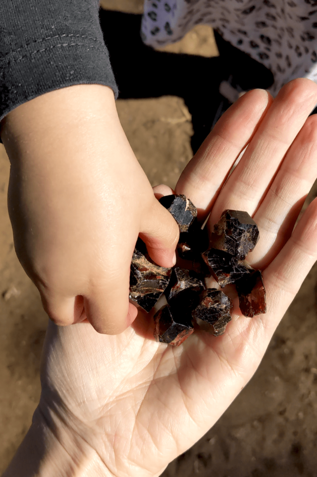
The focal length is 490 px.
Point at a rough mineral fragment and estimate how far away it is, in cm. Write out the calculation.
Pixel: (146, 281)
Opposite edges: (141, 252), (149, 310)
Span in pixels = √((149 − 141)² + (310 − 252)²) = 59 px
Physical span ≈ 3.0 cm
Distance = focal length × physical span / span in pixels = 490 × 3.0 / 59 = 24.9 cm
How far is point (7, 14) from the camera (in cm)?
19.3
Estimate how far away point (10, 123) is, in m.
0.19
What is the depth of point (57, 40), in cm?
19.2
